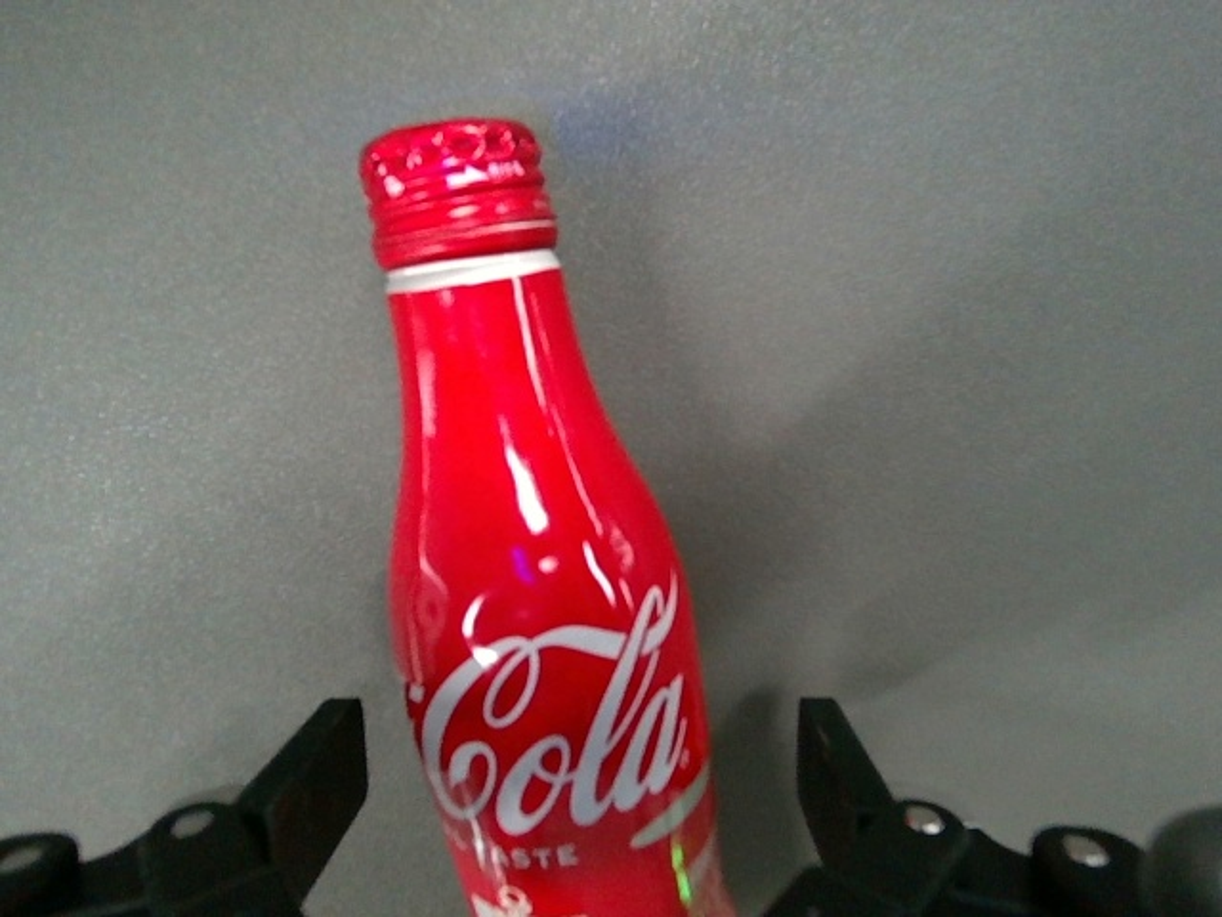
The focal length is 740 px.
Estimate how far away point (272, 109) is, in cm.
13.0
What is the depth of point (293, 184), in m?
0.13
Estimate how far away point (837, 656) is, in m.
0.16
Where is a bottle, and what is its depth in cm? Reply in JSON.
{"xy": [535, 648], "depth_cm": 10.0}
